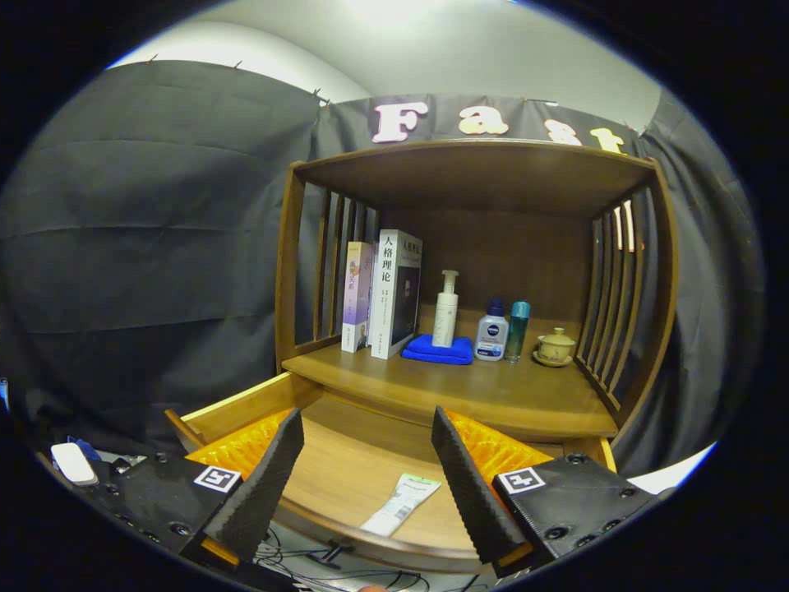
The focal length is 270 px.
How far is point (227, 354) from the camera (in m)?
0.885
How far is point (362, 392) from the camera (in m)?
0.359
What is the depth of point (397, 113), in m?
0.974
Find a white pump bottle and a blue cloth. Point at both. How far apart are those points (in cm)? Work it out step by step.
White pump bottle: at (447, 298), depth ≈ 52.9 cm
Blue cloth: at (422, 352), depth ≈ 49.7 cm
Offset in the image plane ≈ 13.0 cm
Depth offset = 52.9 - 49.7 = 3.2 cm
Total distance = √(offset in the image plane² + depth offset²) = √(13.0² + 3.2²) = 13.4 cm
